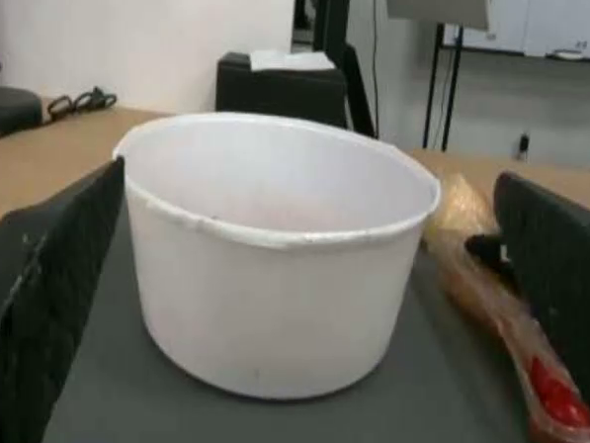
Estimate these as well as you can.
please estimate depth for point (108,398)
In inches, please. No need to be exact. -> It's roughly 11 in from the lens.
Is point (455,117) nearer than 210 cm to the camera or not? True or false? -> False
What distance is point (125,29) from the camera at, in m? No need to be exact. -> 0.83 m from the camera.
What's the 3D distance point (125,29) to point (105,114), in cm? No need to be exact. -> Roughly 12 cm in a straight line.
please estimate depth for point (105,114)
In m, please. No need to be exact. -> Around 0.81 m.
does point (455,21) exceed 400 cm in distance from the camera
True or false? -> False
